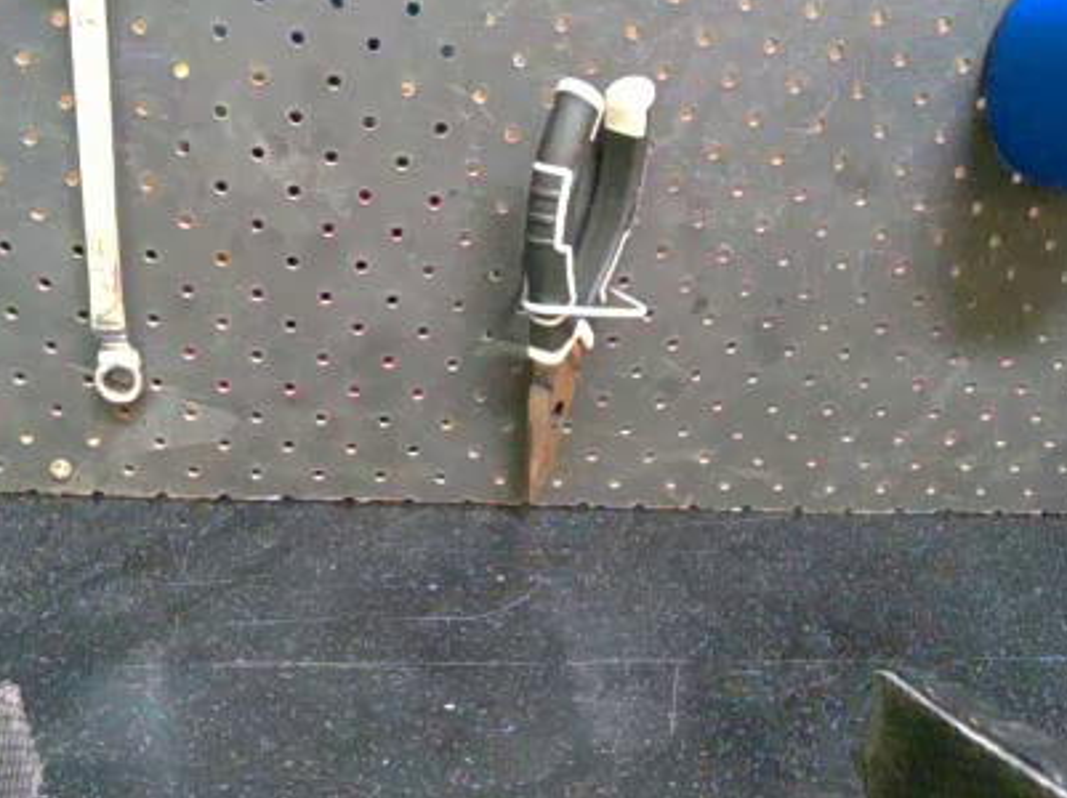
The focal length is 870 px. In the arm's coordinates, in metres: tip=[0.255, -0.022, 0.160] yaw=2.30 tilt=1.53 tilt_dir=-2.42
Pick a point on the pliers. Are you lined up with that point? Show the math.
Pliers: at (576, 227)
Where the gripper would land, going straight down: below the picture
Error right in the picture ≈ 0.041 m
Error up in the picture ≈ 0.252 m
Picture right, in the arm's axes = (cos(yaw), sin(yaw)) = (cos(2.30), sin(2.30)) = (-0.666, 0.746)
Picture up, in the arm's axes = (-sin(yaw), cos(yaw)) = (-0.746, -0.666)
Move = error right × picture right + error up × picture up = 0.041 × (-0.666, 0.746) + 0.252 × (-0.746, -0.666) = (-0.215, -0.137) m
Target = tip + move = (0.255, -0.022) + (-0.215, -0.137) = (0.040, -0.159) m
Length of the move = √((-0.215)² + (-0.137)²) = 0.255 m
Lined up (within 0.02 m)? 0.255 ≥ 0.02, so no
